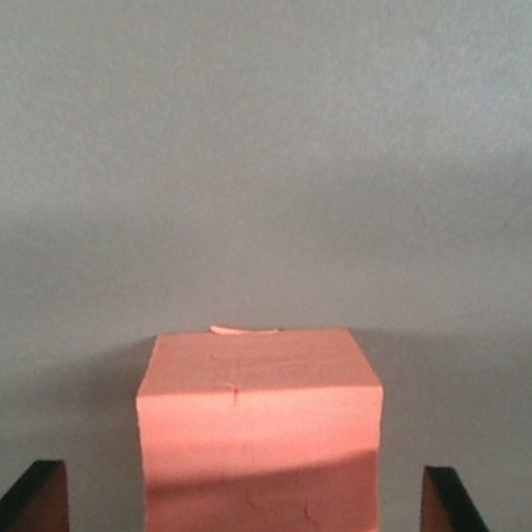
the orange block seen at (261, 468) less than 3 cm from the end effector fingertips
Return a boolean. True
